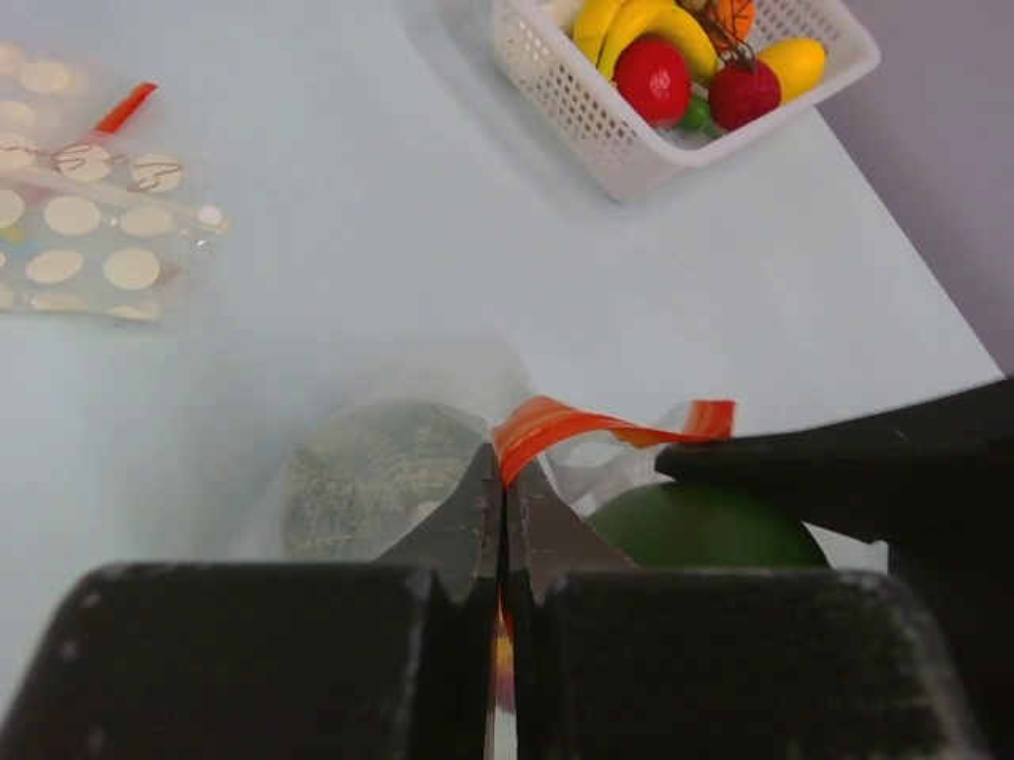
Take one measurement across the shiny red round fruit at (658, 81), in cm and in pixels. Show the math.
Physical size ≈ 7.3 cm
Edges: (625, 49), (685, 108)
Size in the image = √((685 - 625)² + (108 - 49)²) = 84 px
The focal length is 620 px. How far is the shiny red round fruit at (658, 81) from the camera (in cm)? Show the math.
Distance = focal length · physical size / size in the image = 620 · 7.3 / 84 = 53.9 cm
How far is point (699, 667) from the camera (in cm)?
3.1
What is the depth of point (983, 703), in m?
0.15
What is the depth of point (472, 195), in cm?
50.8
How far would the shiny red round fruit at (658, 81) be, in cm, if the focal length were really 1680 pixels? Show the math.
Distance = focal length · physical size / size in the image = 1680 · 7.3 / 84 = 146.0 cm
